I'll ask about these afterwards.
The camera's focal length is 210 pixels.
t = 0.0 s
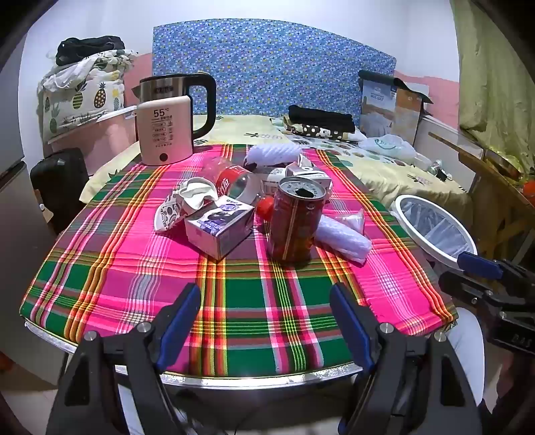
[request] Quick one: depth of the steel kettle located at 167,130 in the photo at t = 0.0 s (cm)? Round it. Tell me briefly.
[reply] Approximately 39 cm.
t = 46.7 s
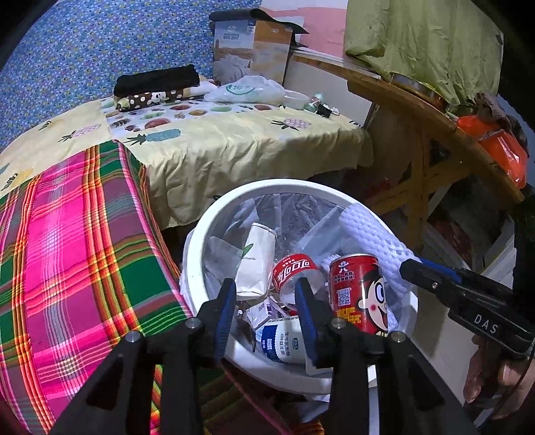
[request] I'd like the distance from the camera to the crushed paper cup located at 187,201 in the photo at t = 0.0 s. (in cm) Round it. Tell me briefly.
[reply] I'd say 21 cm.
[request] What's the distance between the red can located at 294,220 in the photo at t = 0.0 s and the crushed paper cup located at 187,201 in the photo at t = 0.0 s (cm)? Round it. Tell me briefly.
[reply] Approximately 11 cm.
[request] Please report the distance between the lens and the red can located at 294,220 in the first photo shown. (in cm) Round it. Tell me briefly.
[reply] It's 19 cm away.
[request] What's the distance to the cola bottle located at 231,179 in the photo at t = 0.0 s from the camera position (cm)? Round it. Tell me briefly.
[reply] It's 27 cm away.
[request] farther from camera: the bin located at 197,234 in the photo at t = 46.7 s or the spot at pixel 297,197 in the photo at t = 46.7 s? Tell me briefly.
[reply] The more distant is the spot at pixel 297,197 in the photo at t = 46.7 s.
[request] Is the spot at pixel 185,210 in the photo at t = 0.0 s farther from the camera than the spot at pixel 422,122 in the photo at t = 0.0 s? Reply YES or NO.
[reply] NO
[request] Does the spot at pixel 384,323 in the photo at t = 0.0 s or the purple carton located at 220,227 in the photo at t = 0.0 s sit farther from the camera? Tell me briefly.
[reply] My answer is the purple carton located at 220,227 in the photo at t = 0.0 s.
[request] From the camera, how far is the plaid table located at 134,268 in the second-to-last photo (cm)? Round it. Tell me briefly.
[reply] Depth: 20 cm.
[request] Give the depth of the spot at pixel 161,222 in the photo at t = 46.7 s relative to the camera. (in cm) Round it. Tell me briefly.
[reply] Somewhere near 48 cm.
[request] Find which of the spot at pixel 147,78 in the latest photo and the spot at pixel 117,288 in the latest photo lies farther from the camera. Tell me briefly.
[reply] The spot at pixel 147,78 in the latest photo is deeper.
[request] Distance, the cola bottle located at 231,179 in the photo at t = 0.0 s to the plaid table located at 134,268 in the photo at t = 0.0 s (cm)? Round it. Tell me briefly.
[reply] The distance is about 17 cm.
